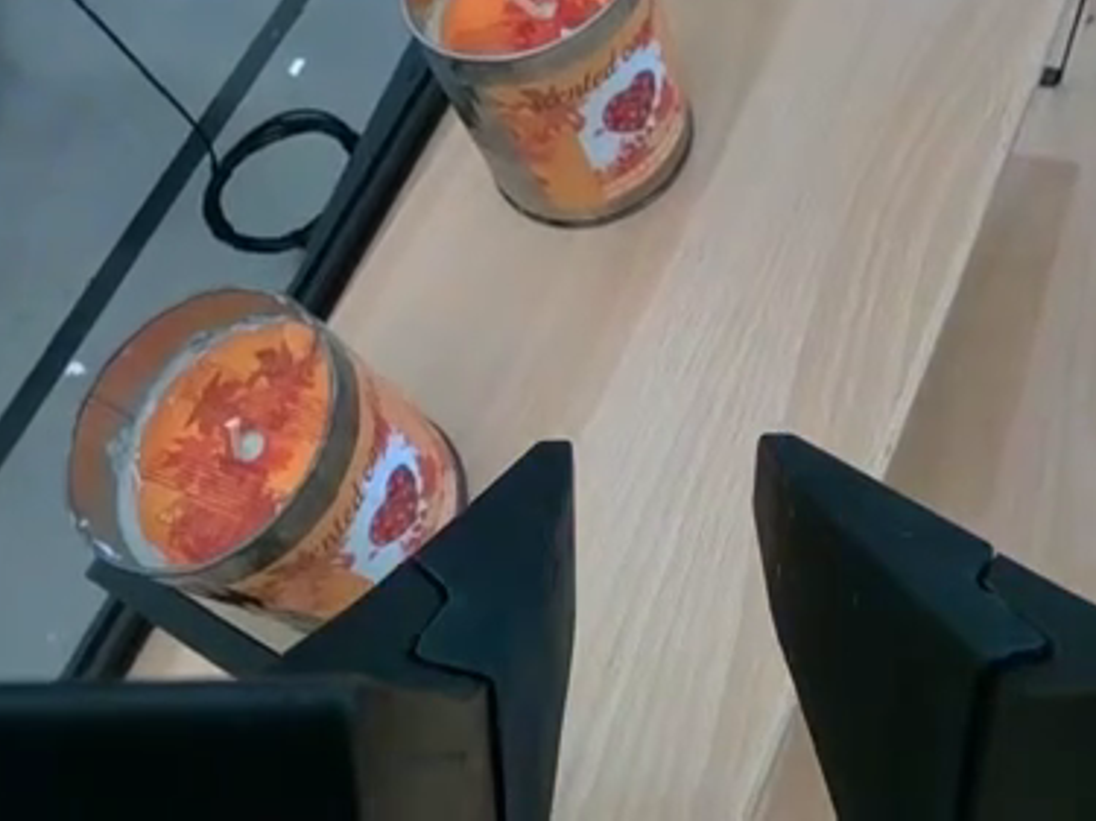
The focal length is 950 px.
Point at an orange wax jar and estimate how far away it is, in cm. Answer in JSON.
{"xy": [264, 474], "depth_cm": 24.1}
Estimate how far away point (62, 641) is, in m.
1.44
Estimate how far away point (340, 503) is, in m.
0.23
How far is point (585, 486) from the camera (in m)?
0.29
